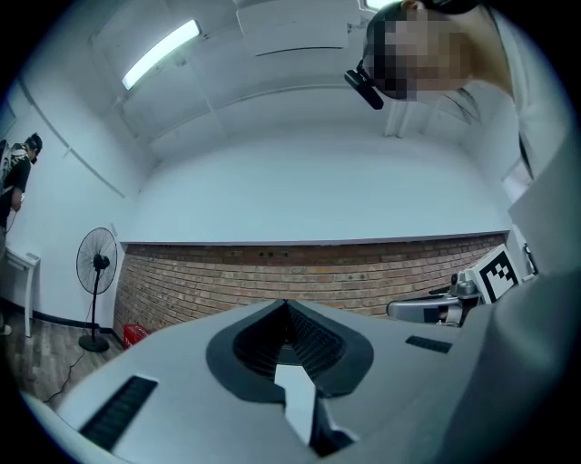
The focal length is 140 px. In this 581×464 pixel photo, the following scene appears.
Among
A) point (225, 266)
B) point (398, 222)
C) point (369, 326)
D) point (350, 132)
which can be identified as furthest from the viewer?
point (350, 132)

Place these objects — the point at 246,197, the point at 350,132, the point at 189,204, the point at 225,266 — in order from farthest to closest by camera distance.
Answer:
the point at 350,132 > the point at 189,204 > the point at 246,197 > the point at 225,266

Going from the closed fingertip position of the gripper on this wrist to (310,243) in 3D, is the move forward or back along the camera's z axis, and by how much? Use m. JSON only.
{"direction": "forward", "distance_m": 0.843}

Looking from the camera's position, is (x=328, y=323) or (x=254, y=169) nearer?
(x=328, y=323)

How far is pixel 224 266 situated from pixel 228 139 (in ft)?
6.37

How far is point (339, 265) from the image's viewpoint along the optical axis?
37.95 inches

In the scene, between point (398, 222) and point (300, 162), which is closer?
point (398, 222)

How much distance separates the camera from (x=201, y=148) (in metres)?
1.84

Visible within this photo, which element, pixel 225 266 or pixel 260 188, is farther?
pixel 260 188

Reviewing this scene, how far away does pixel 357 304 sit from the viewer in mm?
828

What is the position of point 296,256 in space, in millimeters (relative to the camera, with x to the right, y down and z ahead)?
(44, 186, 1042)

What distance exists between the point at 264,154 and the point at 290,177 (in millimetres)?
530

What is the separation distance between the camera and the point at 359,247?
1.00 metres

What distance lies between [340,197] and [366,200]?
0.21 metres

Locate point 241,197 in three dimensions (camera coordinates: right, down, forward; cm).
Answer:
(-44.4, -31.9, 118.8)

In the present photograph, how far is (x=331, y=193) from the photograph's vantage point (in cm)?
107.3

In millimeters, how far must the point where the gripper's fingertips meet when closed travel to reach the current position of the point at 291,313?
18

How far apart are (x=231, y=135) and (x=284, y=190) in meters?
1.65

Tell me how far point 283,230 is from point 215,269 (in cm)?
69.7

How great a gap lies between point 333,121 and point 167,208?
2.52 m

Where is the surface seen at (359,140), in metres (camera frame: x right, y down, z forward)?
(0.827, -1.118, 1.373)

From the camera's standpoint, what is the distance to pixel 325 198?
41.75 inches

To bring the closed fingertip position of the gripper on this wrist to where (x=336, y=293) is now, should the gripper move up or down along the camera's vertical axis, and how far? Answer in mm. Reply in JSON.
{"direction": "down", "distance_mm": 376}

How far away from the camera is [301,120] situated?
1.64 metres

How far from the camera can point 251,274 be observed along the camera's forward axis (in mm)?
1024

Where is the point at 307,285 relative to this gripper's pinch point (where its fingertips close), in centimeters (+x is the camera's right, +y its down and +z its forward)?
(11.0, 33.3, 82.3)

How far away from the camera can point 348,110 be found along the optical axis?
4.695ft
